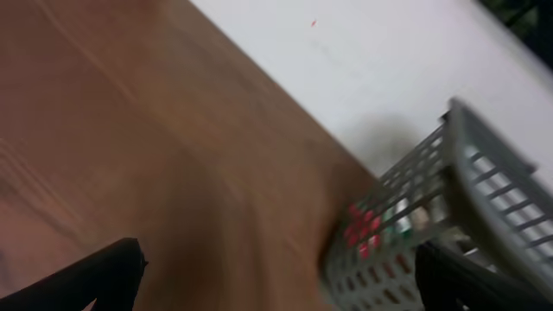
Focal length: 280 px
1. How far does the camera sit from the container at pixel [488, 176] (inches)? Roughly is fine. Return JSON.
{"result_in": 18}
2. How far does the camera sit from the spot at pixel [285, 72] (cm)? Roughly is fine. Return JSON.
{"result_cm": 69}
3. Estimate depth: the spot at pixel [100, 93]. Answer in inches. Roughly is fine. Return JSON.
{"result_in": 16}
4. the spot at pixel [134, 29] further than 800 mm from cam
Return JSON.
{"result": false}
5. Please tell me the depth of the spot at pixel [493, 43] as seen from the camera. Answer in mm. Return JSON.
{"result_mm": 495}
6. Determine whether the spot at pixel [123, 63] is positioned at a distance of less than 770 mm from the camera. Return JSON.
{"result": true}
